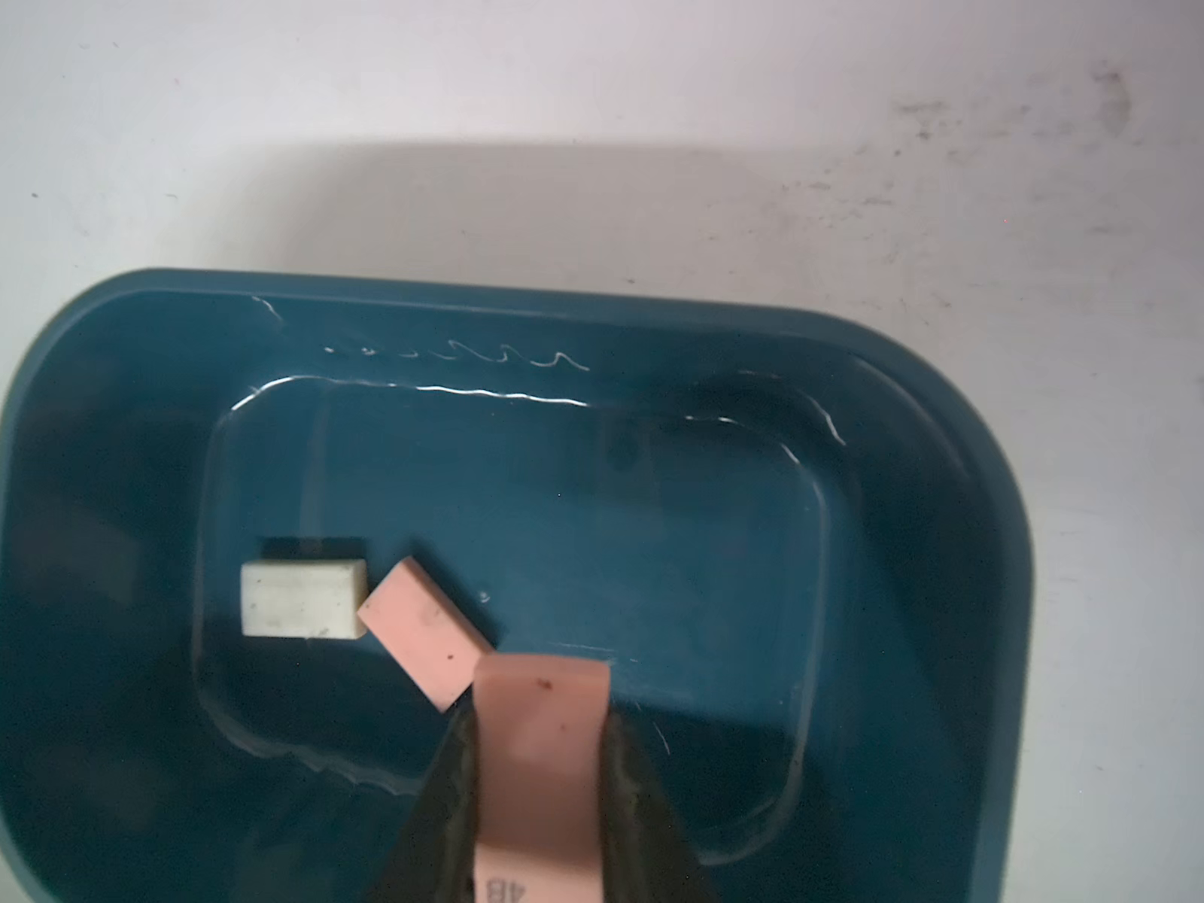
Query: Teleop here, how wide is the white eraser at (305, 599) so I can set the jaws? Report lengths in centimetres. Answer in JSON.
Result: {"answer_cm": 2.6}
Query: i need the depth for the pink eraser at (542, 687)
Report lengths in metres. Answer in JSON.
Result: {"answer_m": 0.084}
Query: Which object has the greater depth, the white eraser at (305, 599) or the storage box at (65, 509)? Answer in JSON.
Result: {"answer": "white eraser"}
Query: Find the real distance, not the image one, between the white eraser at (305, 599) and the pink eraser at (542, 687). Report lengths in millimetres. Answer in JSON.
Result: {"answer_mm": 124}
